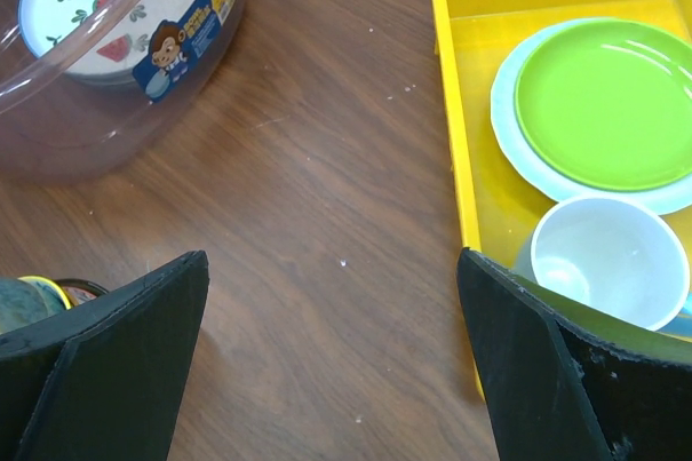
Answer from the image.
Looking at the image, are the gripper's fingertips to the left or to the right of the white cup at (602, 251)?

left

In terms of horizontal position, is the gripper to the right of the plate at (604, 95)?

no

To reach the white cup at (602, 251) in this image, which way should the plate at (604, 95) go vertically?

down

